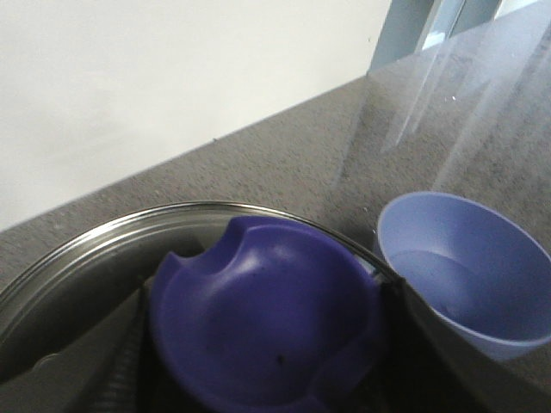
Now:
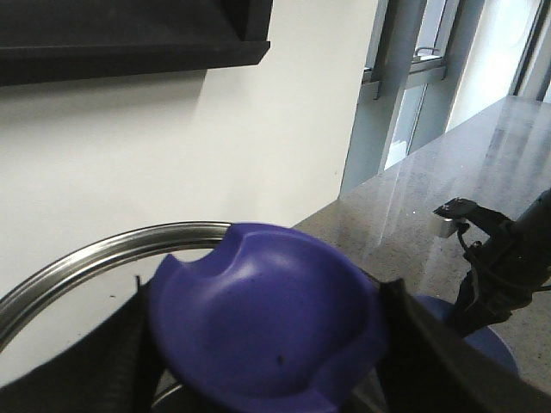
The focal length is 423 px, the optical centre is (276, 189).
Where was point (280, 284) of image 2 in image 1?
moved
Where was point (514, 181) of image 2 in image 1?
out of view
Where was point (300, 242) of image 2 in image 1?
moved
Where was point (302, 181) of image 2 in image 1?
[329, 42]
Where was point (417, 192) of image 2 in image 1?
[459, 76]
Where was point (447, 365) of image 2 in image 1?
on the gripper
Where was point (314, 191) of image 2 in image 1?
[341, 59]
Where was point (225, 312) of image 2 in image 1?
moved
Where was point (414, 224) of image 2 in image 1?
[452, 111]
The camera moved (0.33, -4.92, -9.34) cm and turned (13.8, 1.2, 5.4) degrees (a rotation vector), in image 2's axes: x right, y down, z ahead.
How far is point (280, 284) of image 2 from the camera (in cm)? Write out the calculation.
Same point in image 1: it moved, so can't triangulate
Depth ≈ 12.1 cm
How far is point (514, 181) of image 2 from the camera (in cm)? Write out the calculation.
Same point in image 1: out of view, so can't triangulate
Depth ≈ 103.8 cm
